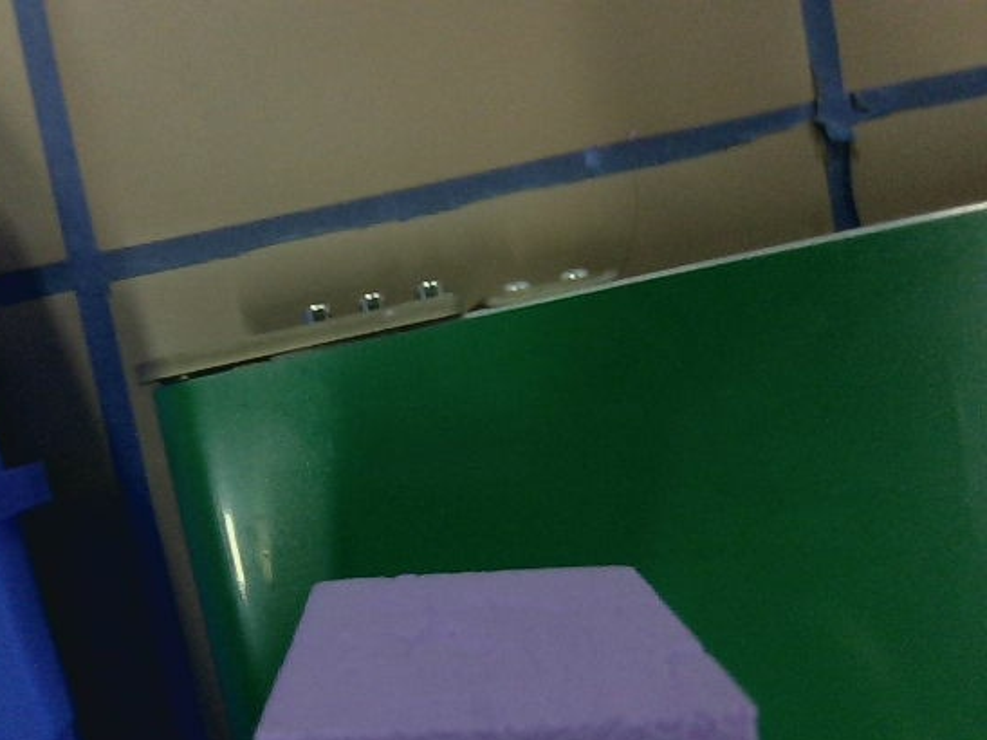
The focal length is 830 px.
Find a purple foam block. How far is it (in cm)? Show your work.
Position in the image: (504, 717)
Edges: (264, 716), (755, 716)
Size in pixels = 755 - 264 = 491 px
True size ~ 6.1 cm
Distance = focal length * true size / size in pixels = 830 * 6.1 / 491 = 10.3 cm
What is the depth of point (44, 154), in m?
0.268
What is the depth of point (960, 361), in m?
0.203
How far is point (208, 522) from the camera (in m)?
0.205
